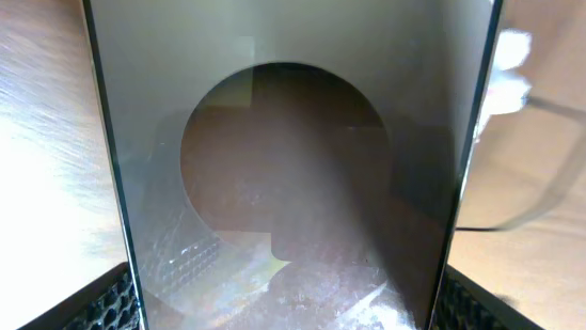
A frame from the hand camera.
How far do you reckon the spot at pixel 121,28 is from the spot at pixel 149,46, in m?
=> 0.006 meters
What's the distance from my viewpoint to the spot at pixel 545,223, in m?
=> 0.780 meters
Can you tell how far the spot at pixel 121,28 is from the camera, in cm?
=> 6.8 centimeters
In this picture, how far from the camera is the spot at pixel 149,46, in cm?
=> 6.9 centimeters
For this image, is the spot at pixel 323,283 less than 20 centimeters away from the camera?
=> Yes
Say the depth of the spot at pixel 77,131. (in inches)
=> 6.0 inches
